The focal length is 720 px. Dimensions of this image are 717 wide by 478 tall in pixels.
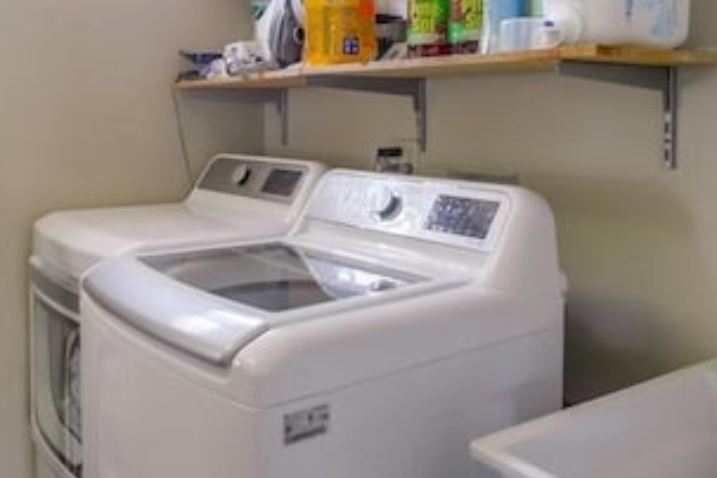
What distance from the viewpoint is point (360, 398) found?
113cm

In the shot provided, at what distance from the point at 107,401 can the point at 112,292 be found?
21 centimetres

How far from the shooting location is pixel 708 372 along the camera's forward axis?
137 centimetres

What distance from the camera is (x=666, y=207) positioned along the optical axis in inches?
59.1

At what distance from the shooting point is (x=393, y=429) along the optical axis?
1.18 meters

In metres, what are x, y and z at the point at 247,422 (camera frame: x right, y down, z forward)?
(-0.16, 0.25, 1.04)

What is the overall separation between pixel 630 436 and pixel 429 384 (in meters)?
0.34

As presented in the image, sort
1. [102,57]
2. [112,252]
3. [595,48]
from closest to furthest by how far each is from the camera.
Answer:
1. [595,48]
2. [112,252]
3. [102,57]

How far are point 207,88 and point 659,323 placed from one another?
159 cm

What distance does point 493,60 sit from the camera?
1312mm

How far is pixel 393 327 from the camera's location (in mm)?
1165

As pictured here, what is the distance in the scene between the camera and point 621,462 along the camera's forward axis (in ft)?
4.04

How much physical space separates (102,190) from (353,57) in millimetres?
1088

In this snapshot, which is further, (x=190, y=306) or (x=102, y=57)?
(x=102, y=57)

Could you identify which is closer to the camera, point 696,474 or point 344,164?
point 696,474

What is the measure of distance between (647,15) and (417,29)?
49 cm

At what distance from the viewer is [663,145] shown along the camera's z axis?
148cm

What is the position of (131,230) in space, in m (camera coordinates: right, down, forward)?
(-0.60, -0.03, 1.89)

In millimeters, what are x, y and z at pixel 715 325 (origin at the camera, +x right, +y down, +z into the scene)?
(691, 159, 1458)

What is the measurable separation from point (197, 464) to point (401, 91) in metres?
1.19

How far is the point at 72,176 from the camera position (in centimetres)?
227

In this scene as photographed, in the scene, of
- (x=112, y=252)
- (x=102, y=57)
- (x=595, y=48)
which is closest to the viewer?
(x=595, y=48)

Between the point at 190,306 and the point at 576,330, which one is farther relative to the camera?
the point at 576,330
